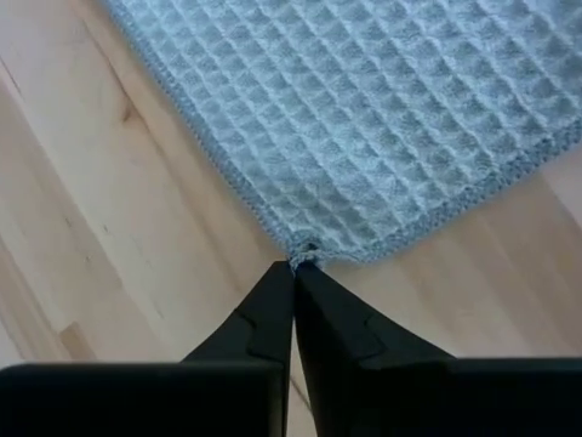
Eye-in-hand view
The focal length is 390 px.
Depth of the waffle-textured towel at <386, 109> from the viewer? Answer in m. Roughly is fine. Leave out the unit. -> 0.11
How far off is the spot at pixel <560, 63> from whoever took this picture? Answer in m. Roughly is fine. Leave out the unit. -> 0.10
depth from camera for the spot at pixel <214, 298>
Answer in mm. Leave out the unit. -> 133
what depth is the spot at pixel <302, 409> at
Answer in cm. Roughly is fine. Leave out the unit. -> 13
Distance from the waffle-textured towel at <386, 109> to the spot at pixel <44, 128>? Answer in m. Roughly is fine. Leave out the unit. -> 0.13
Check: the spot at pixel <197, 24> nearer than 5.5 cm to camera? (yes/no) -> no
